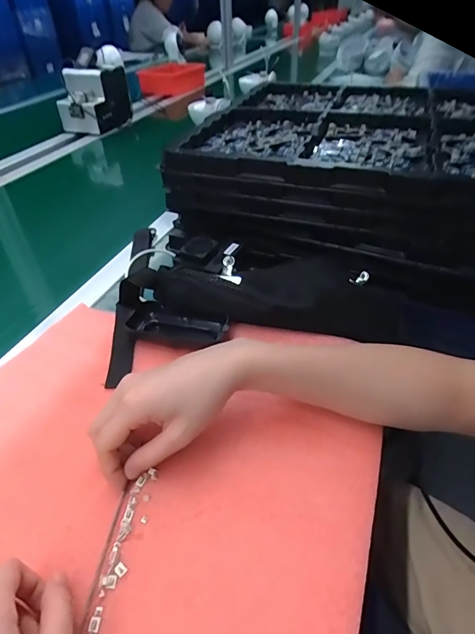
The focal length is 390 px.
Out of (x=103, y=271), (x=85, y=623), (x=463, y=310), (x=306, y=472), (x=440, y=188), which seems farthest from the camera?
(x=103, y=271)

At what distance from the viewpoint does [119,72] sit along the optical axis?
112.2cm

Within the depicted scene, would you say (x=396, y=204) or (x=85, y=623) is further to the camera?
(x=396, y=204)

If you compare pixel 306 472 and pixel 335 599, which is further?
pixel 306 472

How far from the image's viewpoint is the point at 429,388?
329 millimetres

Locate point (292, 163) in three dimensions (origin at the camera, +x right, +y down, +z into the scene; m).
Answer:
(0.067, -0.186, 0.479)

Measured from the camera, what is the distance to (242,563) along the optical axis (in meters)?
0.272

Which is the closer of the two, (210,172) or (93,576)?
(93,576)

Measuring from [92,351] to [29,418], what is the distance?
95 millimetres

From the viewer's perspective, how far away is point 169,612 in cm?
25.4

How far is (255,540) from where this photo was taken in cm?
28.3

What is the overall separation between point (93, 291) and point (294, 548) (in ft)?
1.541

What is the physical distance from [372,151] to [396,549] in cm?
53.4

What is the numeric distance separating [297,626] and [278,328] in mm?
269

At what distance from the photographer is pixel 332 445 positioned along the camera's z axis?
1.120 feet

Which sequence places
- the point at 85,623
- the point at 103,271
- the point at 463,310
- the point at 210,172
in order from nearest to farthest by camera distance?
the point at 85,623 → the point at 463,310 → the point at 210,172 → the point at 103,271

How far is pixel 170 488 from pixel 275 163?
382 millimetres

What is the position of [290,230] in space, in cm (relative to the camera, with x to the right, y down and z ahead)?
(7.0, -11.5, 52.5)

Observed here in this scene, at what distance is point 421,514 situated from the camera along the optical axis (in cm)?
52.4

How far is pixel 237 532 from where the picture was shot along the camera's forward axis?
287 millimetres

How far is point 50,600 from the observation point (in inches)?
9.18

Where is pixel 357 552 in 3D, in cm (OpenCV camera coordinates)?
(8.5, 16.6, 27.9)

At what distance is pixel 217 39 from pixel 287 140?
7.371 feet
